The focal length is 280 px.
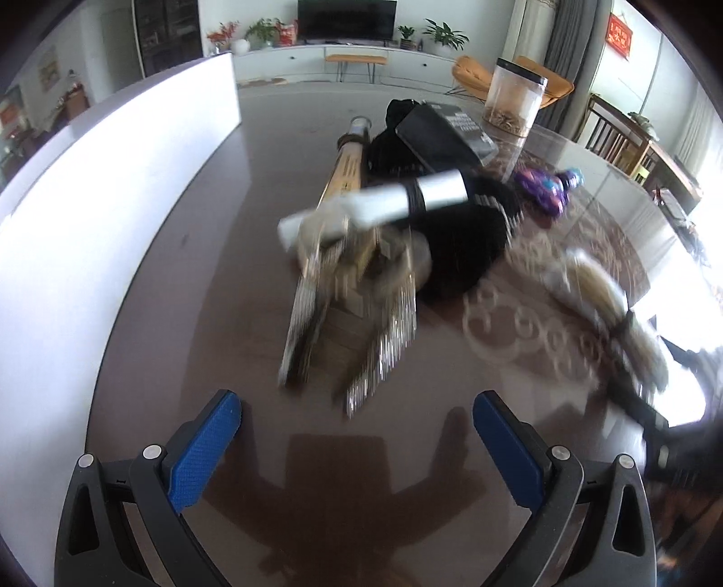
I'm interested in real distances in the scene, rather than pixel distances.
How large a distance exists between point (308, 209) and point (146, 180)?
0.126 metres

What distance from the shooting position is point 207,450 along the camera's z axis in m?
0.078

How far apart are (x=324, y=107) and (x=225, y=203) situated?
227 millimetres

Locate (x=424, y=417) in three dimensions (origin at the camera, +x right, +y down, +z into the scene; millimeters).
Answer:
(31, 47, 117)

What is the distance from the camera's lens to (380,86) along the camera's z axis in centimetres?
37.1

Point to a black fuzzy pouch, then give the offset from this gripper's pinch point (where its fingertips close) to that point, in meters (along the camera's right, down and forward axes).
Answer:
(461, 244), offset (0.054, -0.070, -0.002)

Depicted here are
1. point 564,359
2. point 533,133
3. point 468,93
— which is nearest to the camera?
point 564,359

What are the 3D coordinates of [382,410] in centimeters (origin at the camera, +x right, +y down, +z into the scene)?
(1.3, 4.3, 11.8)

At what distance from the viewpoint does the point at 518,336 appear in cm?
13.9

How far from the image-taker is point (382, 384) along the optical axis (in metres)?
0.124

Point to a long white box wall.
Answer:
(104, 181)

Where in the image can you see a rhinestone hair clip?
(353,307)

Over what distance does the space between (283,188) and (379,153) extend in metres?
0.077

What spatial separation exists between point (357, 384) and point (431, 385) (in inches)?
1.56

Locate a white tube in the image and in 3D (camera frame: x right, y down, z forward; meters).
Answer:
(384,203), at (0.014, -0.053, 0.125)

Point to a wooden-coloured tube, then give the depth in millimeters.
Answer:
(348, 167), 175 millimeters

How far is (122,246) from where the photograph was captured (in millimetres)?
131

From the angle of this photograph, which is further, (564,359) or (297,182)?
(297,182)

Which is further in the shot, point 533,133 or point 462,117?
point 533,133

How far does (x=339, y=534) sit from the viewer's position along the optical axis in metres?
0.090

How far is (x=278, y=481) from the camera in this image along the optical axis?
0.100 metres

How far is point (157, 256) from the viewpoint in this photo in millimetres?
157
